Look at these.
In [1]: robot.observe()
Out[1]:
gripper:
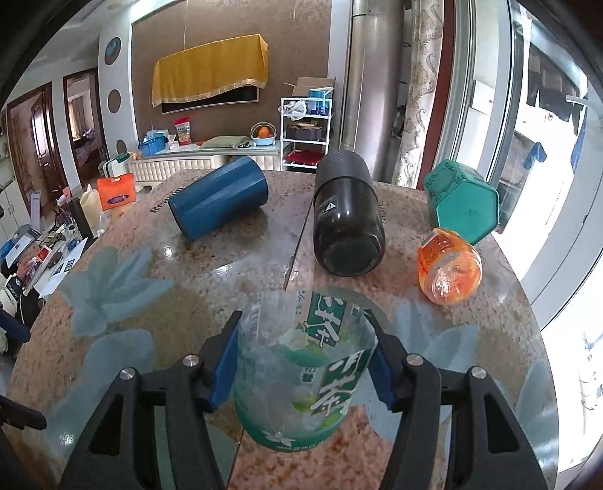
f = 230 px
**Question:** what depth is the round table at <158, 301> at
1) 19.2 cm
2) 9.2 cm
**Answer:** 1

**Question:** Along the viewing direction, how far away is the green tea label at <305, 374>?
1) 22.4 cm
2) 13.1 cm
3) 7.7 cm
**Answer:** 3

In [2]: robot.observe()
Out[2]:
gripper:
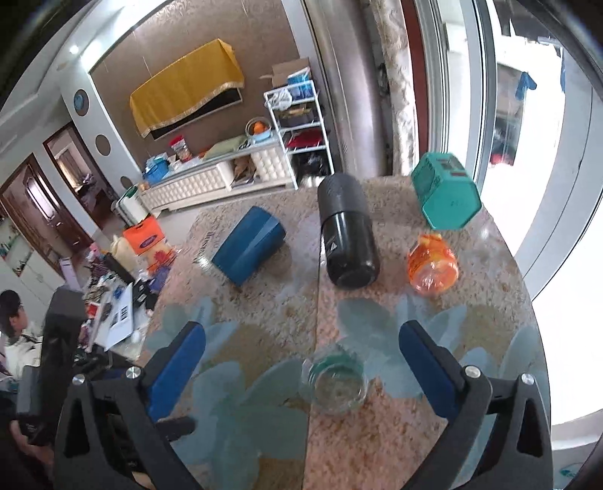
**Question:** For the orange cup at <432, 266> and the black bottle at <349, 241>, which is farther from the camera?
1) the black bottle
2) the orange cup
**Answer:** 1

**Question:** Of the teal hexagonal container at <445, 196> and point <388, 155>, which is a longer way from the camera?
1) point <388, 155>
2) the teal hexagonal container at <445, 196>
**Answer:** 1

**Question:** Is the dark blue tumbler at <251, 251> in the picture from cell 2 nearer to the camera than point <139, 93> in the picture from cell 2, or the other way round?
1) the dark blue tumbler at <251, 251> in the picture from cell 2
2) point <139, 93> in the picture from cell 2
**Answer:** 1

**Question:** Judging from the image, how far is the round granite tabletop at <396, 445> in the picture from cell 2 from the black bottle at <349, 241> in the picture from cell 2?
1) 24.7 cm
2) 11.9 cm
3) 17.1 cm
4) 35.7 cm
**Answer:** 1

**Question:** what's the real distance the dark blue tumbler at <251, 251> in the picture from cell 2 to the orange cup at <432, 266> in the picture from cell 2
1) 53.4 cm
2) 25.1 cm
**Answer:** 2

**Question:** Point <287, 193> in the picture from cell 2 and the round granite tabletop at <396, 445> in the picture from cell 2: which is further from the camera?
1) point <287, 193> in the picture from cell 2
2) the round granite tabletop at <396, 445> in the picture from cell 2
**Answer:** 1

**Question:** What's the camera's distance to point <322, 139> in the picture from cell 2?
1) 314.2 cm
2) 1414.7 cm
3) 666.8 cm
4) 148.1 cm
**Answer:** 4

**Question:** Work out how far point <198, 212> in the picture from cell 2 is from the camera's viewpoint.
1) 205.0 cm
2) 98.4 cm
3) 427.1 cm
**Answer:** 1

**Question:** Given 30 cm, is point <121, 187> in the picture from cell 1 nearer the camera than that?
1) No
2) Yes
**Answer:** 1

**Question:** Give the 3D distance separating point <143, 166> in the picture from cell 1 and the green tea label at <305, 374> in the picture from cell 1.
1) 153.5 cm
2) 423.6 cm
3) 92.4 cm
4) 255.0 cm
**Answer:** 4

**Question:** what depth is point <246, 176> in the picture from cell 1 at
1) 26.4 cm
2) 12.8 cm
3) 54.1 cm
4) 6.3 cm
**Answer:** 1

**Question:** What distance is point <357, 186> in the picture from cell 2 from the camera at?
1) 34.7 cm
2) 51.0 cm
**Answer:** 1

